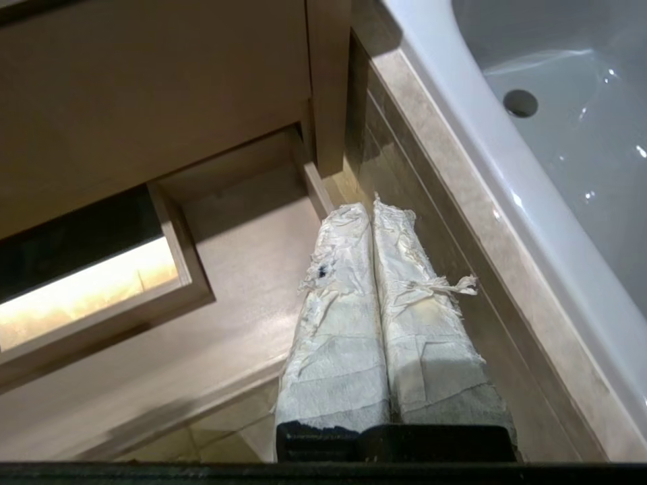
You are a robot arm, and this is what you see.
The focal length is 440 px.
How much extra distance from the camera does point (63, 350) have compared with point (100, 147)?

6.1 inches

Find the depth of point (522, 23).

33.3 inches

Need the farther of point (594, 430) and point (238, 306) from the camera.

Point (238, 306)

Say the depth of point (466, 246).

20.8 inches

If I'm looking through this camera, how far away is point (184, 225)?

31.8 inches

